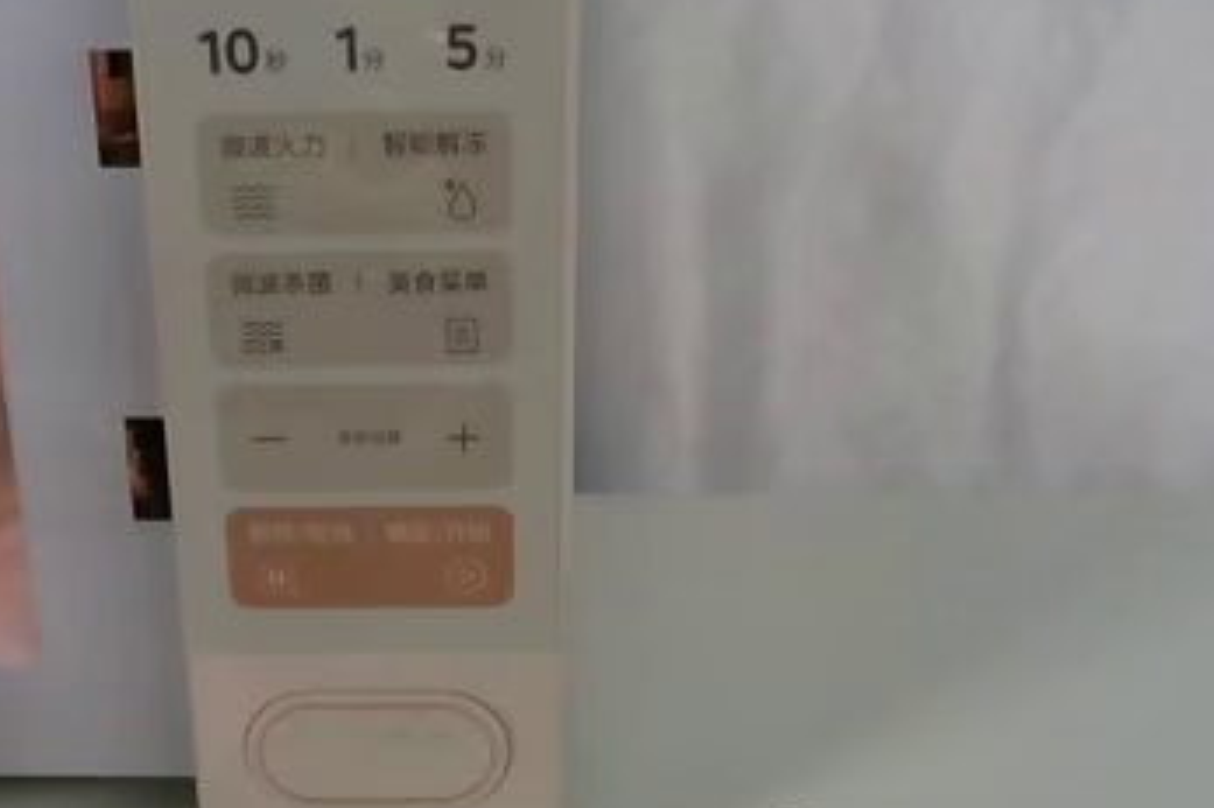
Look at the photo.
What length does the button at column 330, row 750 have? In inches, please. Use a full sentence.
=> From one end to the other, the button at column 330, row 750 is roughly 2.2 inches.
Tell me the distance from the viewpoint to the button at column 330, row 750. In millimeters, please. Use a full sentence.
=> The z-distance from the camera to the button at column 330, row 750 is 297 millimeters.
